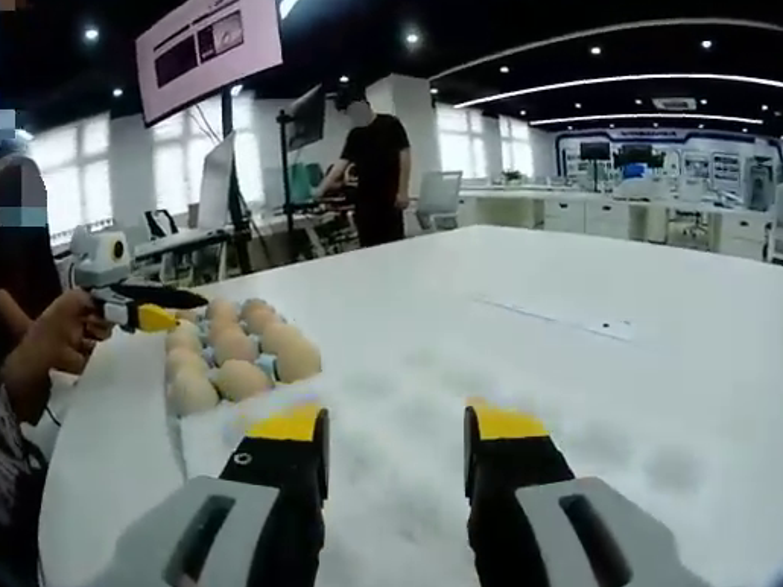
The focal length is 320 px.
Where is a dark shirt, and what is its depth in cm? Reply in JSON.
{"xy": [376, 145], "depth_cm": 213.3}
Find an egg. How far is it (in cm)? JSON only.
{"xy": [240, 380], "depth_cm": 21.9}
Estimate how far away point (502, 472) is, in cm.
6.5
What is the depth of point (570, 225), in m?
2.40
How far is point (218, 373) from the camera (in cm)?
22.9
